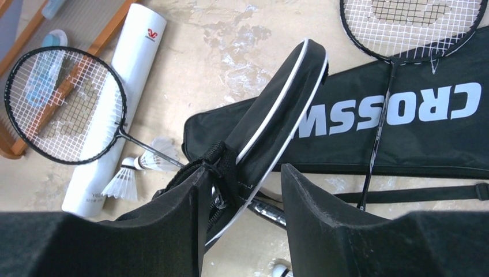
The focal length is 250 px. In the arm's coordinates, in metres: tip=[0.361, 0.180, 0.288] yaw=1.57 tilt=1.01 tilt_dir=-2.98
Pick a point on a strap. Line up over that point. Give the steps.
Strap: pixel (476, 191)
Where the gripper would land: (249, 168)
Error right in the image ≈ 0.263 m
Error up in the image ≈ -0.036 m
Image right, in the arm's axes = (cos(yaw), sin(yaw)) = (cos(1.57), sin(1.57)) = (0.001, 1.000)
Image up, in the arm's axes = (-sin(yaw), cos(yaw)) = (-1.000, 0.001)
Move = error right × image right + error up × image up = 0.263 × (0.001, 1.000) + (-0.036) × (-1.000, 0.001) = (0.036, 0.263) m
New position = tip + move = (0.361, 0.180) + (0.036, 0.263) = (0.397, 0.443) m
Distance to move = √(0.036² + 0.263²) = 0.265 m
Lined up before the move (within 0.02 m)? 0.265 ≥ 0.02, so no
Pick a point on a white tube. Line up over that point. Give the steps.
White tube: pixel (145, 24)
Where the gripper would land: (249, 168)
Error right in the image ≈ -0.240 m
Error up in the image ≈ 0.246 m
Image right, in the arm's axes = (cos(yaw), sin(yaw)) = (cos(1.57), sin(1.57)) = (0.001, 1.000)
Image up, in the arm's axes = (-sin(yaw), cos(yaw)) = (-1.000, 0.001)
Move = error right × image right + error up × image up = -0.240 × (0.001, 1.000) + 0.246 × (-1.000, 0.001) = (-0.246, -0.240) m
New position = tip + move = (0.361, 0.180) + (-0.246, -0.240) = (0.115, -0.060) m
Distance to move = √((-0.246)² + (-0.240)²) = 0.344 m
Lined up before the move (within 0.02 m)? 0.344 ≥ 0.02, so no
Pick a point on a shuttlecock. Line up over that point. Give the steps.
Shuttlecock: pixel (121, 188)
Where the gripper would land: (249, 168)
Error right in the image ≈ -0.291 m
Error up in the image ≈ -0.040 m
Image right, in the arm's axes = (cos(yaw), sin(yaw)) = (cos(1.57), sin(1.57)) = (0.001, 1.000)
Image up, in the arm's axes = (-sin(yaw), cos(yaw)) = (-1.000, 0.001)
Move = error right × image right + error up × image up = -0.291 × (0.001, 1.000) + (-0.040) × (-1.000, 0.001) = (0.040, -0.291) m
New position = tip + move = (0.361, 0.180) + (0.040, -0.291) = (0.401, -0.111) m
Distance to move = √(0.040² + (-0.291)²) = 0.294 m
Lined up before the move (within 0.02 m)? 0.294 ≥ 0.02, so no
